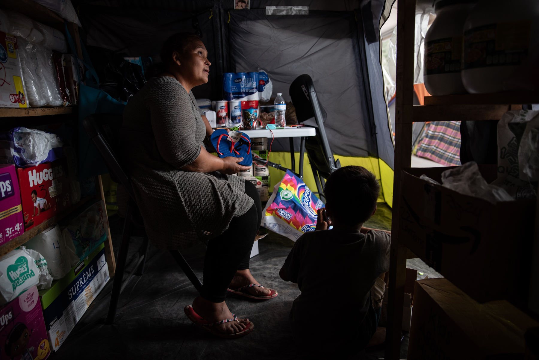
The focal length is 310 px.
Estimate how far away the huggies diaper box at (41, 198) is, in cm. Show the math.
Edges: (19, 167), (28, 230)
Physical size ≈ 22.6 cm
Size in pixels = sqrt((28 - 19)^2 + (230 - 167)^2) = 64 px
Depth = focal length * physical size / size in pixels = 310 * 22.6 / 64 = 109.5 cm
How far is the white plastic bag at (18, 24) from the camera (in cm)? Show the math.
Edges: (3, 12), (32, 23)
Physical size ≈ 10.7 cm
Size in pixels = sqrt((32 - 3)^2 + (23 - 12)^2) = 31 px
Depth = focal length * physical size / size in pixels = 310 * 10.7 / 31 = 107.0 cm
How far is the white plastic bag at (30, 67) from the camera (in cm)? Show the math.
Edges: (24, 39), (38, 106)
Physical size ≈ 24.2 cm
Size in pixels = sqrt((38 - 24)^2 + (106 - 39)^2) = 68 px
Depth = focal length * physical size / size in pixels = 310 * 24.2 / 68 = 110.3 cm
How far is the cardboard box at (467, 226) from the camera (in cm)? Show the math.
Edges: (399, 232), (534, 232)
Physical size ≈ 21.8 cm
Size in pixels = 534 - 399 = 135 px
Depth = focal length * physical size / size in pixels = 310 * 21.8 / 135 = 50.1 cm
